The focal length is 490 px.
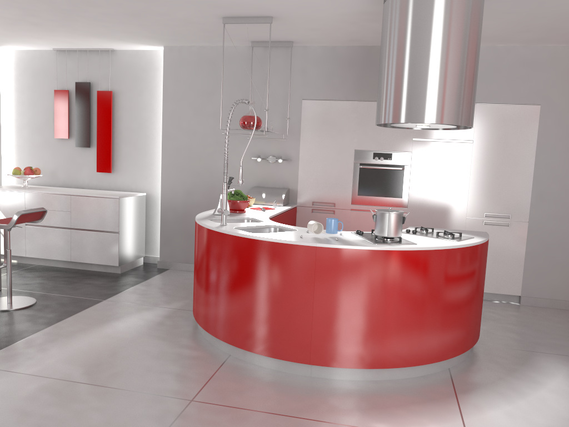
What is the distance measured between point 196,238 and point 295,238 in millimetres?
982

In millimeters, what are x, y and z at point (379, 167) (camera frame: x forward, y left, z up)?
(5234, -1006, 487)

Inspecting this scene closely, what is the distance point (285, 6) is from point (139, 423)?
3.19 metres

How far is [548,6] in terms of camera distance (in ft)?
12.0

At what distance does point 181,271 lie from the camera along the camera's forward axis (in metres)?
5.85

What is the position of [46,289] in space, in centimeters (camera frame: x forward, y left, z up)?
(484, 234, -74)

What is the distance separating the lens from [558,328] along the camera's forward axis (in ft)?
14.4

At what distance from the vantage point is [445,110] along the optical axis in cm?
306

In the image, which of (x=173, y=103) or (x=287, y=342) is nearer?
(x=287, y=342)

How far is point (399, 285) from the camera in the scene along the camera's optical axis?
3084 mm

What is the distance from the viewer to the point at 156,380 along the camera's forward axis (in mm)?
3029

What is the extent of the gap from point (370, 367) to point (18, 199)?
462 centimetres

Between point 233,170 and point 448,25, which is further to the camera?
point 233,170

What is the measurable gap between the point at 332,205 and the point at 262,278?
93.6 inches

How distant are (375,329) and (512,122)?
3007 millimetres

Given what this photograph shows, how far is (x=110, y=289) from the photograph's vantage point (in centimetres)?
492

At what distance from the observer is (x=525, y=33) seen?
4421 mm

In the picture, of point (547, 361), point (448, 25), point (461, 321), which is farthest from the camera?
point (547, 361)

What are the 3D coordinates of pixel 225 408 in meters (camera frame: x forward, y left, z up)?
(2.73, 0.33, -1.08)

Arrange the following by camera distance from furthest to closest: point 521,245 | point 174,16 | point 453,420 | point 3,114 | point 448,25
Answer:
point 3,114
point 521,245
point 174,16
point 448,25
point 453,420

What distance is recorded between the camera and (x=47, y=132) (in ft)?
20.8

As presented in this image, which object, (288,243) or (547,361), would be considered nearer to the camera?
(288,243)

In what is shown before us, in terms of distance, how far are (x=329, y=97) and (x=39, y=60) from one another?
378 cm
